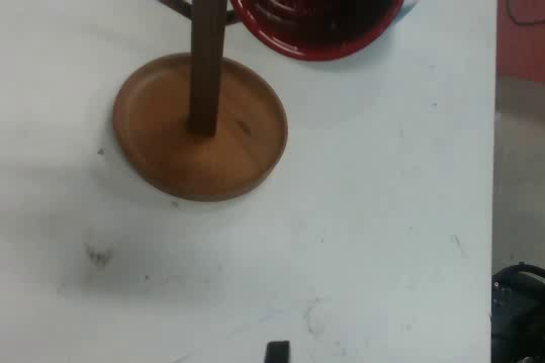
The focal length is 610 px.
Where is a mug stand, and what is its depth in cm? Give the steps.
Pixel: (199, 126)
Edges: (123, 148), (258, 76)
Size in the image = √((258 − 123)² + (148 − 76)²) = 153 px
Physical size ≈ 14.1 cm
Depth = focal length × physical size / size in the image = 610 × 14.1 / 153 = 56.2 cm
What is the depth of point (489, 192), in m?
0.588
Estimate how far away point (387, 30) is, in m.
0.653
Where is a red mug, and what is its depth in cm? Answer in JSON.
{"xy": [319, 24], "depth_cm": 39.0}
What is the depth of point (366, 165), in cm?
57.2
